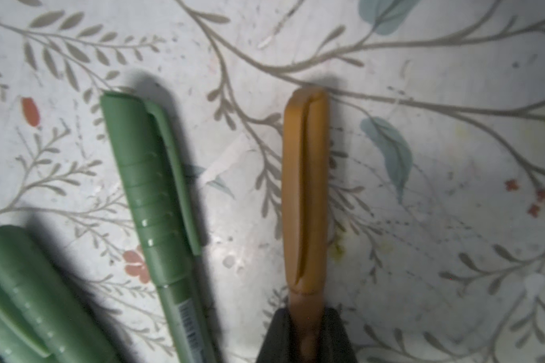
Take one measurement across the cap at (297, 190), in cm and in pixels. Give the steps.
True size ~ 1.3 cm
Opposite edges: (281, 190), (327, 191)
Size in pixels = sqrt((327 - 281)**2 + (191 - 190)**2) = 46 px
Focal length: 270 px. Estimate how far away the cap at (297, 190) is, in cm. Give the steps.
Distance = focal length * true size / size in pixels = 270 * 1.3 / 46 = 7.6 cm
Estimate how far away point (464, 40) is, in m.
0.08
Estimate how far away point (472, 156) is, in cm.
8.3
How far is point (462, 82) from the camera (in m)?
0.08
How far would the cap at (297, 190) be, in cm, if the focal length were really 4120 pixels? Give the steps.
Distance = focal length * true size / size in pixels = 4120 * 1.3 / 46 = 116.4 cm
